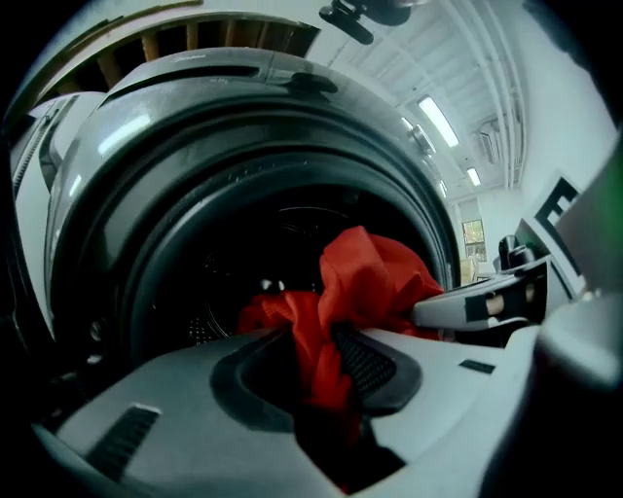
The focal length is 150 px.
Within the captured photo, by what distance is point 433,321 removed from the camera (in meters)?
0.090
